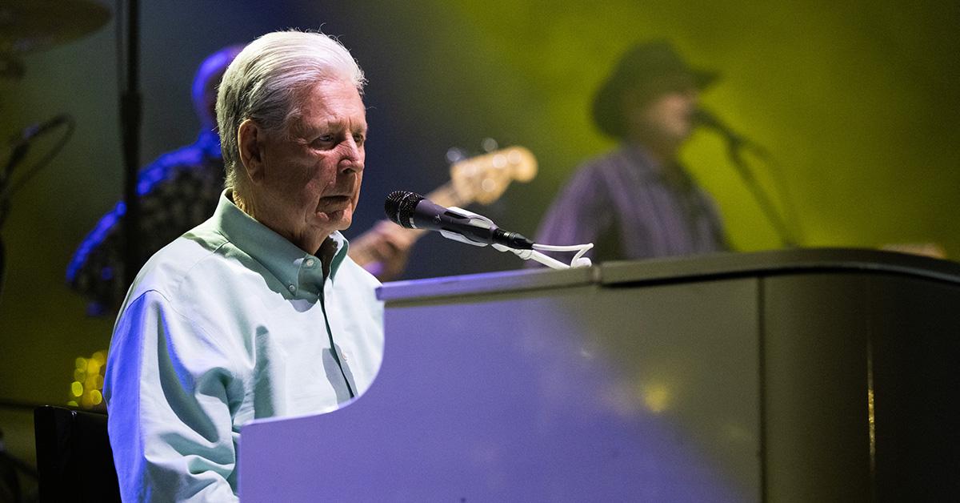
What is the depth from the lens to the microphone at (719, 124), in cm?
953.1
